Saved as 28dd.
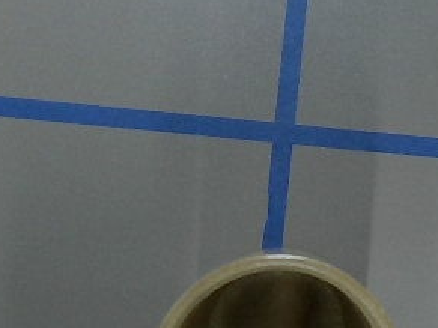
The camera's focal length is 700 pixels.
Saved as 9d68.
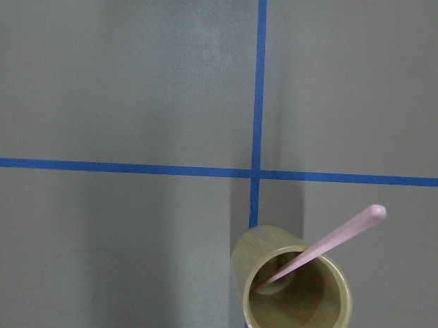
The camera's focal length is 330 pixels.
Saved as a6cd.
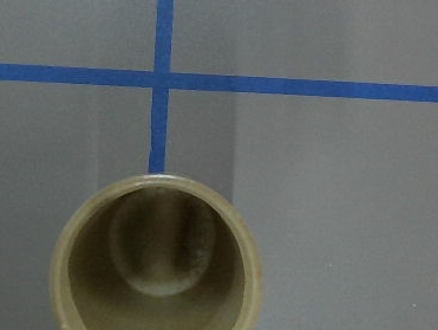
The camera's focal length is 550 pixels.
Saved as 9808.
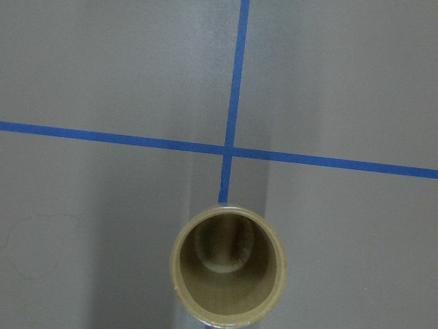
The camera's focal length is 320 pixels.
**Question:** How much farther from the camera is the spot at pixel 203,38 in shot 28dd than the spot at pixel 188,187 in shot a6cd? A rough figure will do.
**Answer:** 145 mm.

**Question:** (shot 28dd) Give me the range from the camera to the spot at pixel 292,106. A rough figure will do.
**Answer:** 346 mm.

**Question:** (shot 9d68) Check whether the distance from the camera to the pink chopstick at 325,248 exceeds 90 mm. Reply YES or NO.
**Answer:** YES.

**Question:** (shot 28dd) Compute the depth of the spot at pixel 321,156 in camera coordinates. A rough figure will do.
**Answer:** 343 mm.

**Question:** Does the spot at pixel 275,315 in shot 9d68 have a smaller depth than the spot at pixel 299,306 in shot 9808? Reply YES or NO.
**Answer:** YES.

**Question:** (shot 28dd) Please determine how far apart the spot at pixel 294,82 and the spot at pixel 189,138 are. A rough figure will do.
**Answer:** 60 mm.

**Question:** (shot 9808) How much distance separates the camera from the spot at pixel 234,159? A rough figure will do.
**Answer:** 353 mm.

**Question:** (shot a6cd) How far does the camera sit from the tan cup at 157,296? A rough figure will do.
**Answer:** 325 mm.

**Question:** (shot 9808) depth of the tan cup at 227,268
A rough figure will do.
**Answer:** 334 mm.

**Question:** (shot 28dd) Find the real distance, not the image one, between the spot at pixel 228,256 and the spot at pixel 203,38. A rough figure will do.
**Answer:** 110 mm.

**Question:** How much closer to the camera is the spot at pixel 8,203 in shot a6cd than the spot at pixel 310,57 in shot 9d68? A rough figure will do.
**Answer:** 53 mm.

